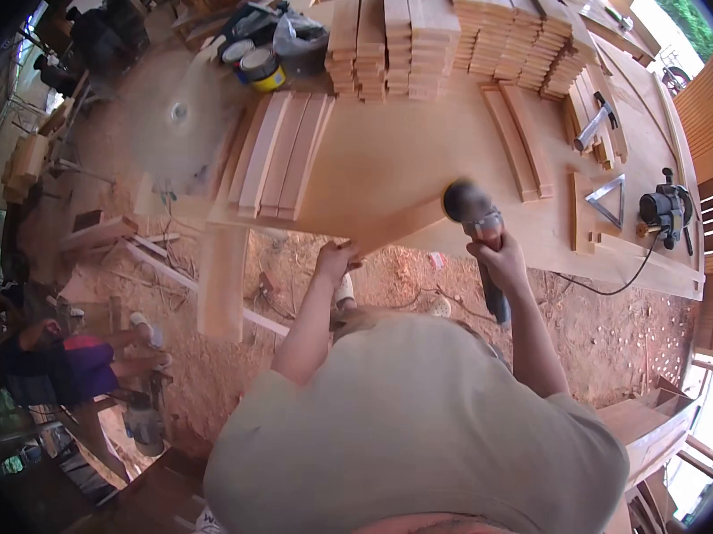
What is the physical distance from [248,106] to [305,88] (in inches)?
7.56

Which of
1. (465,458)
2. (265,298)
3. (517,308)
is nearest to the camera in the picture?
(465,458)

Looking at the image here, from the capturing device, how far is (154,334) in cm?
143.5

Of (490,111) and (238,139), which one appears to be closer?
(490,111)

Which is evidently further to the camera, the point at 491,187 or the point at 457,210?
the point at 491,187

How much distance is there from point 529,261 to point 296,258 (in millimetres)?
1128

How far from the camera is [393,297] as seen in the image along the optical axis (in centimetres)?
137.1

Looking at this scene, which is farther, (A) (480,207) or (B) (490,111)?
(B) (490,111)

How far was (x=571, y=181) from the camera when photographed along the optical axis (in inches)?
21.41

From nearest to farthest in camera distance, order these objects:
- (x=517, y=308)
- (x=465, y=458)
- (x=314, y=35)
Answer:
(x=465, y=458)
(x=517, y=308)
(x=314, y=35)

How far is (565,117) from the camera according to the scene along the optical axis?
0.529 meters

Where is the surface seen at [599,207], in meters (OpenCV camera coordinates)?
(0.684, -0.162, 0.529)

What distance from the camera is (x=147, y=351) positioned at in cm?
139.7

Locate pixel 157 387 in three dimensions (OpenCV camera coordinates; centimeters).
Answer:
(-130.1, 79.7, 130.5)

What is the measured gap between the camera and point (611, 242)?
1.671ft

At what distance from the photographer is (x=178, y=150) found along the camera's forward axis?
1.827ft

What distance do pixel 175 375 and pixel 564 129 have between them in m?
2.261

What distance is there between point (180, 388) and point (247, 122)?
1.631 metres

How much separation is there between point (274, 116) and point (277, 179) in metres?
0.180

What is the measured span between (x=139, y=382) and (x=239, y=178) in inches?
65.75

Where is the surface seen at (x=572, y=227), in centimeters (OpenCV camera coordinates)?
(56.8, -10.0, 55.0)

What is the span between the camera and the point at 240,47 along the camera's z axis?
0.570m

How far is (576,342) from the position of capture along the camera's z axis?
3.973 feet
